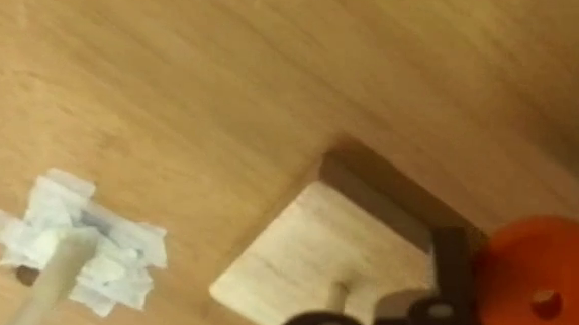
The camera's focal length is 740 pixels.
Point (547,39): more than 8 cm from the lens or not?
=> Yep.
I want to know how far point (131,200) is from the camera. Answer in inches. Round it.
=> Point (131,200) sits 8 in from the camera.
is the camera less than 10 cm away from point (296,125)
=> Nope.
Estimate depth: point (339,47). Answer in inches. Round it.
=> The camera sees point (339,47) at a depth of 7 in.
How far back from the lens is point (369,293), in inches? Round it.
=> From where the picture was taken, point (369,293) is about 8 in away.
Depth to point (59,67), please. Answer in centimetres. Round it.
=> In camera coordinates, point (59,67) has a depth of 20 cm.
